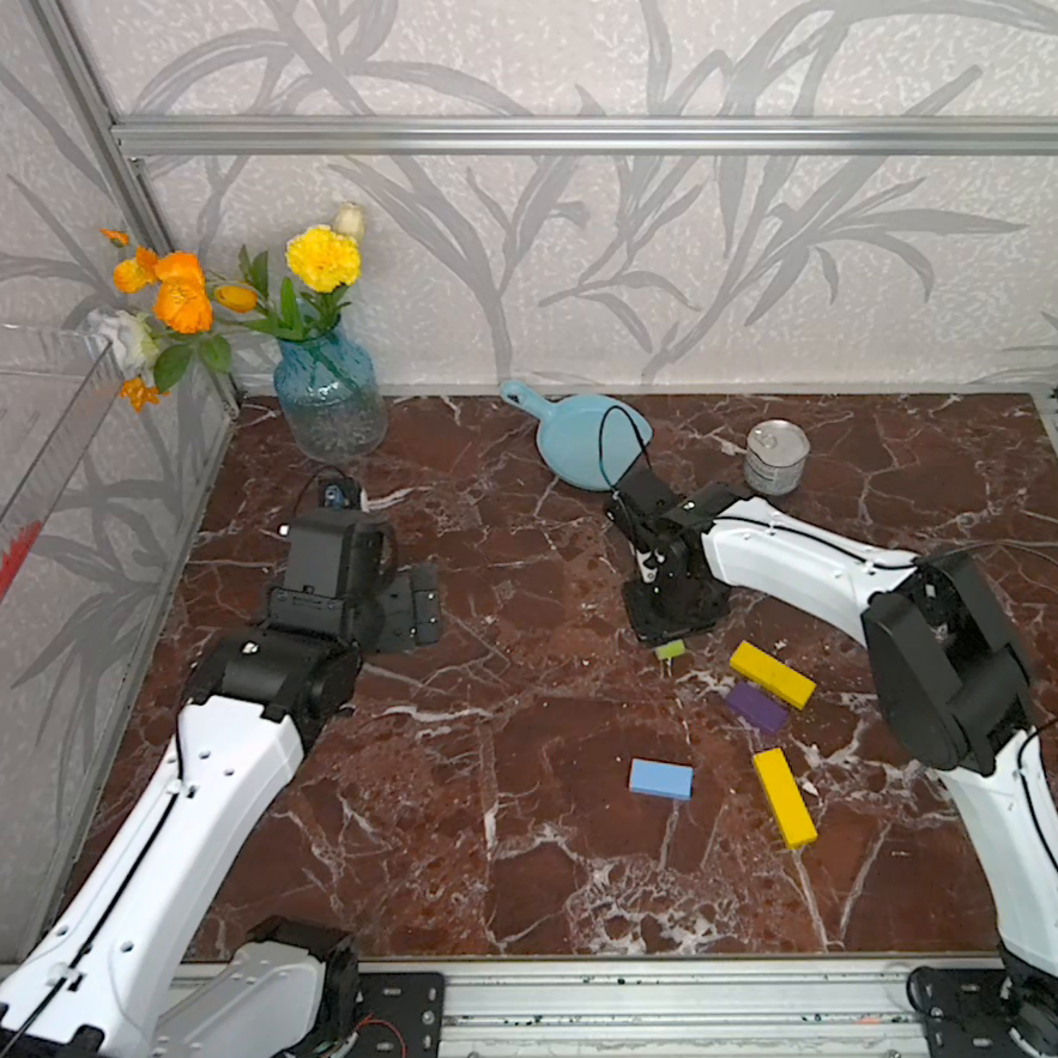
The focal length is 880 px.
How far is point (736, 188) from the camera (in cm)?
104.2
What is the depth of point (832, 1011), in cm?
76.8
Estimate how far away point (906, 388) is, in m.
1.265
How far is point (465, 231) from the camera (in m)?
1.079
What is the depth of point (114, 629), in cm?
101.0
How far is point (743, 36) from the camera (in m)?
0.908
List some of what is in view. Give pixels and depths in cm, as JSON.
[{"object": "blue glass vase", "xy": [331, 394], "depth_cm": 107.4}, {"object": "orange yellow flower bouquet", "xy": [192, 319], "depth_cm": 80.9}]
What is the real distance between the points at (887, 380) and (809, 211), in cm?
32.1
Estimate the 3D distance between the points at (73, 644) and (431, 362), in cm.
55.4
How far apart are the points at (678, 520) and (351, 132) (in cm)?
57.9
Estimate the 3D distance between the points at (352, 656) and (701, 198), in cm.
70.2
